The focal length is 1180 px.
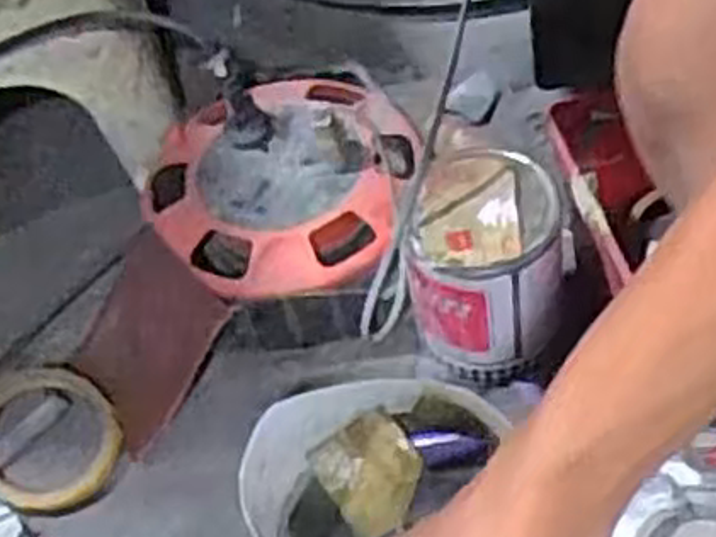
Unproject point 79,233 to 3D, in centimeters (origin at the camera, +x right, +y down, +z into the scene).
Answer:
(-21.1, -2.7, 93.0)

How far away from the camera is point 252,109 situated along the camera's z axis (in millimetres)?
843

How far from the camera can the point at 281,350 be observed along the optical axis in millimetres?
812

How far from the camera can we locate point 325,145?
79.2 centimetres

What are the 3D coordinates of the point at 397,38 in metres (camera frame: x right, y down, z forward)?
(0.033, -0.195, 1.005)

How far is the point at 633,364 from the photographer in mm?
365

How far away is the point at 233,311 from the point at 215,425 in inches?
3.51

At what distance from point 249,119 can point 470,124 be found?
189 mm

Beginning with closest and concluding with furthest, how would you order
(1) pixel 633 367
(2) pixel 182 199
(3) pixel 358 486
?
(1) pixel 633 367 < (3) pixel 358 486 < (2) pixel 182 199

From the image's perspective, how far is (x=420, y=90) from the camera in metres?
0.981

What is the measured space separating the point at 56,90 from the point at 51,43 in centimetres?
3.9

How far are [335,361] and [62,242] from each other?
0.249 m

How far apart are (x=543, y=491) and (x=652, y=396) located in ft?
0.152

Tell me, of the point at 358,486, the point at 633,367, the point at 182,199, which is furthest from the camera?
the point at 182,199

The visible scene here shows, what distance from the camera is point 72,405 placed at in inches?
32.05

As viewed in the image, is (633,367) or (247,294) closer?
(633,367)

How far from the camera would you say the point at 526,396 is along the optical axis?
79.5 centimetres

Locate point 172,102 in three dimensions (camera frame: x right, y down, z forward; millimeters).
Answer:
(-135, -122, 891)

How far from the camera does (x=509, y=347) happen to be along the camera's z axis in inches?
30.07

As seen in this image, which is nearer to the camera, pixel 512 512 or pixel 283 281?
pixel 512 512

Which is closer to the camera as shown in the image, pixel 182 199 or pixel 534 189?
pixel 534 189

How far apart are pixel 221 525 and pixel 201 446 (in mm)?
59

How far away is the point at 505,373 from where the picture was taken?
0.790 m
